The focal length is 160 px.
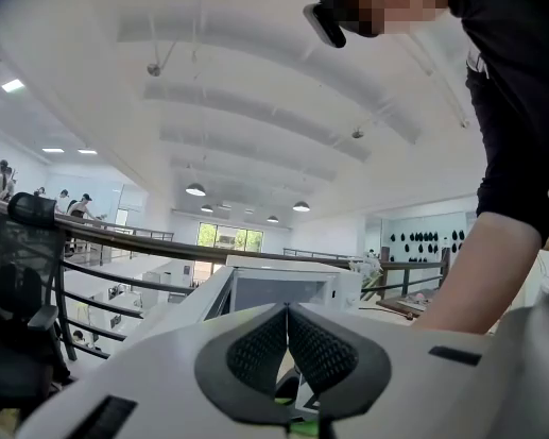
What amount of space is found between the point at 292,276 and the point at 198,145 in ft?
15.181

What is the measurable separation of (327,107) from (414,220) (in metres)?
4.128

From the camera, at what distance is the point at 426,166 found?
235.6 centimetres

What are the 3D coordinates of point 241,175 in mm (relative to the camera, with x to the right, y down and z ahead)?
(-1093, -1443, 5225)

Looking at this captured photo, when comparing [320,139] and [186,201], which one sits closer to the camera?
[320,139]

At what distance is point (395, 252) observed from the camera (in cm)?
435.2

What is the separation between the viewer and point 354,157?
3.833 m

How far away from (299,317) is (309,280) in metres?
0.391

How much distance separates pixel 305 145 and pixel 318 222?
2894 mm

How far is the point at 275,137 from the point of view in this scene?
3685 mm

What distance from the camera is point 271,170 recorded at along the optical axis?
491.2 centimetres

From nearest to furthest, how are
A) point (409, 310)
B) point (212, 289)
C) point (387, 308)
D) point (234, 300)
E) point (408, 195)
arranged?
point (212, 289) < point (234, 300) < point (409, 310) < point (387, 308) < point (408, 195)

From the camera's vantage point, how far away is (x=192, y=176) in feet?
17.189

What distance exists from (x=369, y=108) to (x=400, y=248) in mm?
4221

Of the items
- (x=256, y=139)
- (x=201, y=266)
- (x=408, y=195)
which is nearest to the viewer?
(x=408, y=195)

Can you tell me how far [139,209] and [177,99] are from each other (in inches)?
130.91

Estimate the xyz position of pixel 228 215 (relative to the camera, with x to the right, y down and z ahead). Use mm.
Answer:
(-1850, -179, 6434)

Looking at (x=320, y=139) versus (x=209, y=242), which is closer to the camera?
(x=320, y=139)

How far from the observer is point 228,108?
9.354 feet

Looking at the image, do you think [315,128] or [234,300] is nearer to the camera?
[234,300]

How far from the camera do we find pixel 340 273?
0.471m

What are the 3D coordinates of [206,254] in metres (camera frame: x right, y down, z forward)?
(-0.337, 0.171, 0.757)

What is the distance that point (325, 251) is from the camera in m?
5.247
